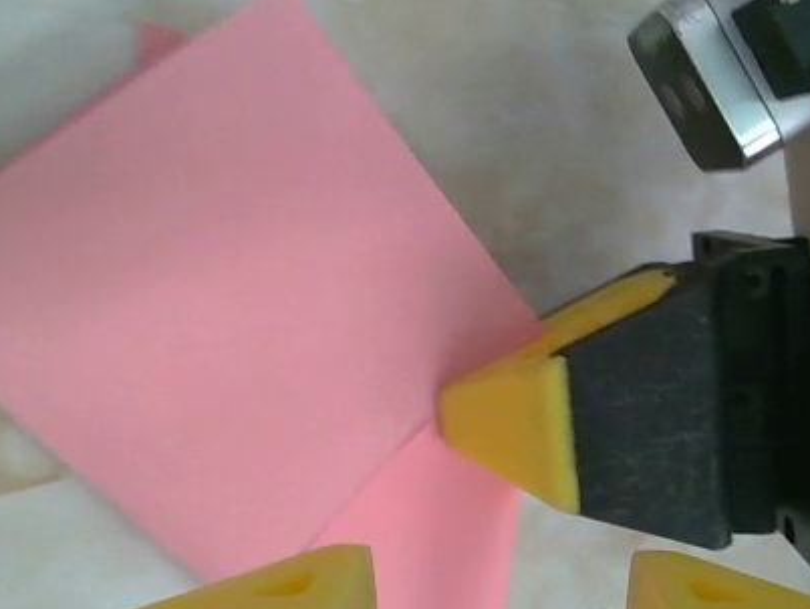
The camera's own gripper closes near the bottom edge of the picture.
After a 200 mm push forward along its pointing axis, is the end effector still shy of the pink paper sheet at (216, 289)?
no
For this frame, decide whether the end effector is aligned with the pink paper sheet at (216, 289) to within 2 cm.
no
